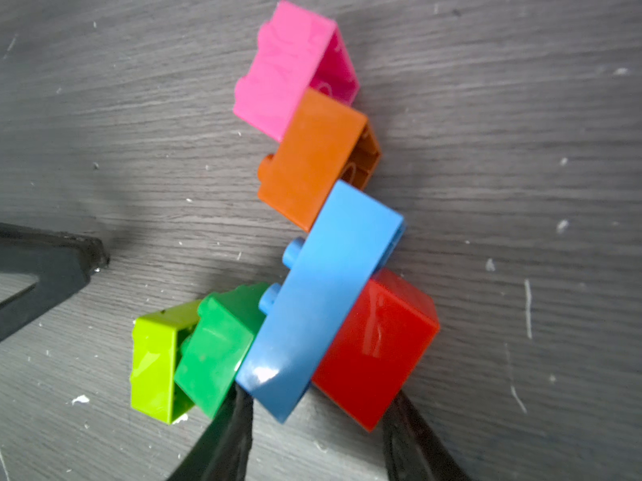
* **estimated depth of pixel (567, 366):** 7.6 centimeters
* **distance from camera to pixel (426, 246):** 8.9 centimeters
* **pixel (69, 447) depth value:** 16.3 centimeters
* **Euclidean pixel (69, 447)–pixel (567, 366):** 25.3 centimeters
